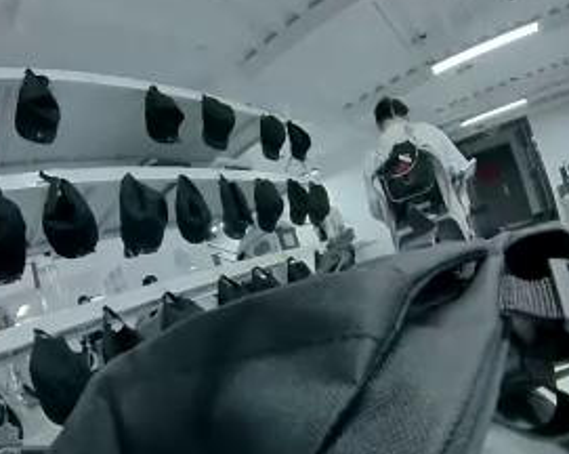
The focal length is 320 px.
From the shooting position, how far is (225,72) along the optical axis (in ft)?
9.946

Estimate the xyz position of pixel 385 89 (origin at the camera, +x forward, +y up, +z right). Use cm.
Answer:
(434.3, 192.2, 135.3)

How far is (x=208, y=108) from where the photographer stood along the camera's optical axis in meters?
1.471

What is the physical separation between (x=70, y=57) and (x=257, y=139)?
1.509 m

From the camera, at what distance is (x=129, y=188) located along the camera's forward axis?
1007 mm

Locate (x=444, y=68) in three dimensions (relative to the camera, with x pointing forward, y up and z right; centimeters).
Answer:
(323.2, 175.7, 165.8)

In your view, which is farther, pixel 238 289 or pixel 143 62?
pixel 143 62

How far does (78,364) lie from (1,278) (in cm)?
31.0

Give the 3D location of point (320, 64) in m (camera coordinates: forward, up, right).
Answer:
(3.411, 1.751, 0.377)

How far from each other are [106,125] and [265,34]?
6.268 ft

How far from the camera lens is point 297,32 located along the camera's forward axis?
8.755 ft

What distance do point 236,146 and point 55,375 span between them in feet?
5.747

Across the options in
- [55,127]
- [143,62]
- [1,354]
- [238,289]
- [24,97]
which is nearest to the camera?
[1,354]

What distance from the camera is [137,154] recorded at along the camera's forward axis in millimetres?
1747

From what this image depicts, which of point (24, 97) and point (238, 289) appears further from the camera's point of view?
point (238, 289)

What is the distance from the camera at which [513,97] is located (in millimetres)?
4769

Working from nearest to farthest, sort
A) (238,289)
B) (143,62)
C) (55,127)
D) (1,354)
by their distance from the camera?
(1,354), (55,127), (238,289), (143,62)

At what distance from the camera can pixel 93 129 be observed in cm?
135.3

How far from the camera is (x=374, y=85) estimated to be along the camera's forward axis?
419.1cm

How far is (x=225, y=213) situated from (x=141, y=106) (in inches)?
24.54

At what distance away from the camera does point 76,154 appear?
1.464m

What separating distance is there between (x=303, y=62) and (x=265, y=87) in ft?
1.544
